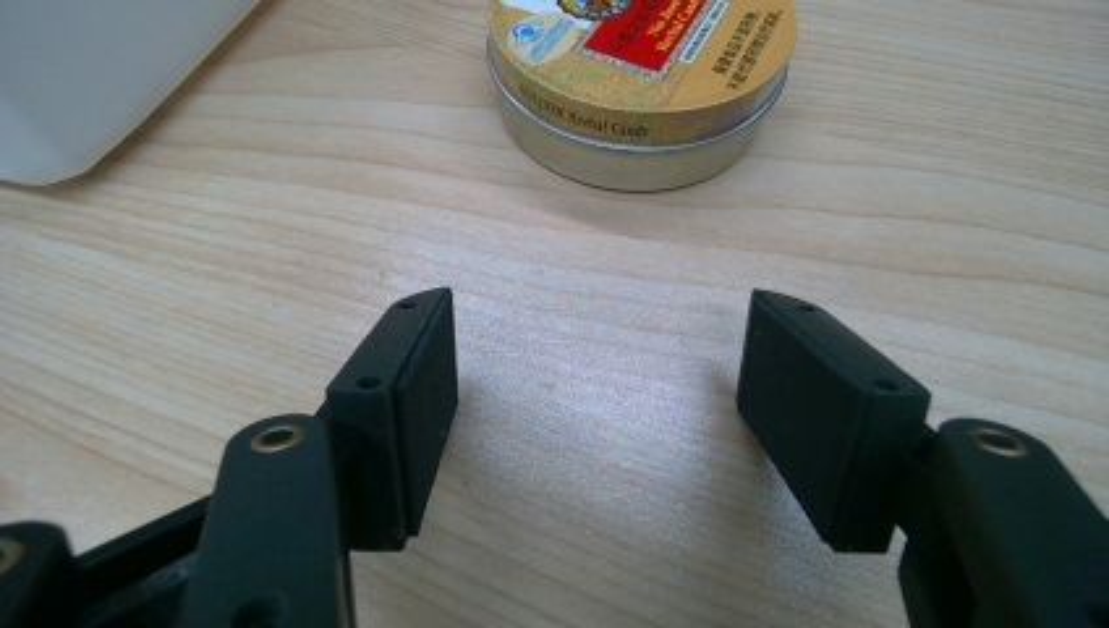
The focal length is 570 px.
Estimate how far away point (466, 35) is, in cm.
16.2
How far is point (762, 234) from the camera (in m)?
0.127
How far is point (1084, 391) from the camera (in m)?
0.109
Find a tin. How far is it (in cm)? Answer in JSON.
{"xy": [642, 79], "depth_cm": 11.7}
